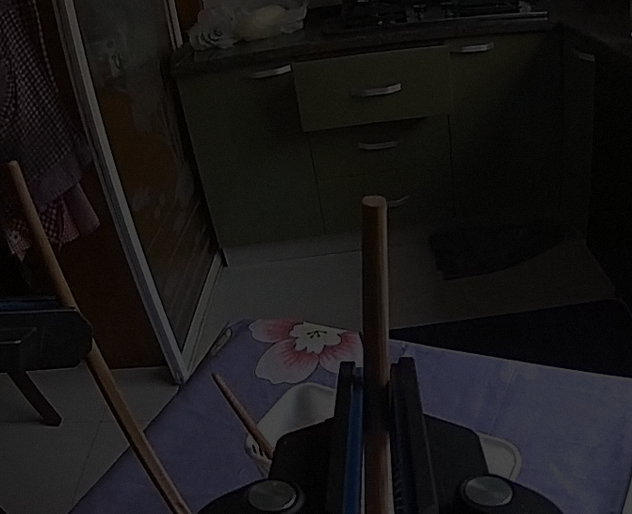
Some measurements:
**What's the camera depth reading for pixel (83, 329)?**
17 centimeters.

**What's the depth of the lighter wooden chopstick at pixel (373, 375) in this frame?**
12 centimeters.

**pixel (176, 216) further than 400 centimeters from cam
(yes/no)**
No.

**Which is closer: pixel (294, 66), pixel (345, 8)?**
Pixel (294, 66).

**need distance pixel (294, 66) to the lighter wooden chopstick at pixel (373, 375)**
165 centimeters.

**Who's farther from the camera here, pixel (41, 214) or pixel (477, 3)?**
Pixel (477, 3).

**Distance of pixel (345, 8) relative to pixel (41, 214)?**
125 centimeters.

